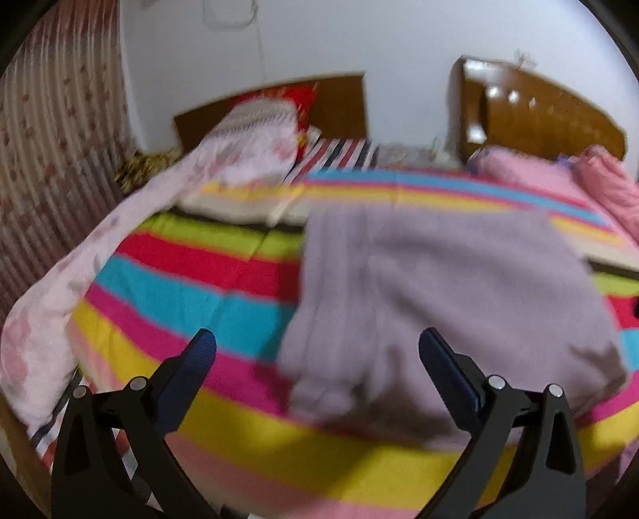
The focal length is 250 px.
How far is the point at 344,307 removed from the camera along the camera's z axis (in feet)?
0.537

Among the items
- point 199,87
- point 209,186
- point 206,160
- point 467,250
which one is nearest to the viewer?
point 467,250

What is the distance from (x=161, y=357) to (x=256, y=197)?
1.107ft

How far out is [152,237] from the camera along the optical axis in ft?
1.154

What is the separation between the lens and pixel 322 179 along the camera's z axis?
48.6 cm

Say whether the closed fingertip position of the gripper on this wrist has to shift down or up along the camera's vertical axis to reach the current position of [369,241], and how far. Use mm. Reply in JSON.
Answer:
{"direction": "up", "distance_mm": 53}

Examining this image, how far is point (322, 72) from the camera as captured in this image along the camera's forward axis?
1.183 meters

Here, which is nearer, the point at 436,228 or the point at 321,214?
the point at 436,228

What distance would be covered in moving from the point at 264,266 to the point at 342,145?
126.9cm

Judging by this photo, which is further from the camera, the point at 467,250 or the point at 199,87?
the point at 199,87

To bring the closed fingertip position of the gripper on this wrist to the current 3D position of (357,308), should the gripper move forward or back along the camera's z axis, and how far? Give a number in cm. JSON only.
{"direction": "forward", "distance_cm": 3.0}

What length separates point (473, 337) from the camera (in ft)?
0.423

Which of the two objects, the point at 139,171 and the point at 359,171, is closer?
the point at 359,171

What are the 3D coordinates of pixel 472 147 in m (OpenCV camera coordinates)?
(0.905, -0.689, 1.132)

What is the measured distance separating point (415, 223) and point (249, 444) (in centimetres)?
22.2

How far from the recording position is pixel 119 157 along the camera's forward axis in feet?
4.624

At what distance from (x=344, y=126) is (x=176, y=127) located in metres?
1.357

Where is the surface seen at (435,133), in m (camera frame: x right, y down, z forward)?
(0.735, -0.822, 1.282)

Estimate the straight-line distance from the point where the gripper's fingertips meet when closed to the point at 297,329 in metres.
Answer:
0.030

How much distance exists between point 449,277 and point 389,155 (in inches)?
49.74

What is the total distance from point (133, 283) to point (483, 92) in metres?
1.708

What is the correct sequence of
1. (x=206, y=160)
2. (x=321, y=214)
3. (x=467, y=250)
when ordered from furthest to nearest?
(x=206, y=160), (x=321, y=214), (x=467, y=250)

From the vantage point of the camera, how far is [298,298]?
0.240m

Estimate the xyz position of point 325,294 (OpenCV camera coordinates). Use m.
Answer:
(0.005, 0.022, 0.176)

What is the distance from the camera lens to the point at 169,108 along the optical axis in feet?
4.751

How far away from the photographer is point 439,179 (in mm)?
456

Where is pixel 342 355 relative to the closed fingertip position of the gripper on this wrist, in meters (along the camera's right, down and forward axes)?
(0.014, 0.017, 0.002)
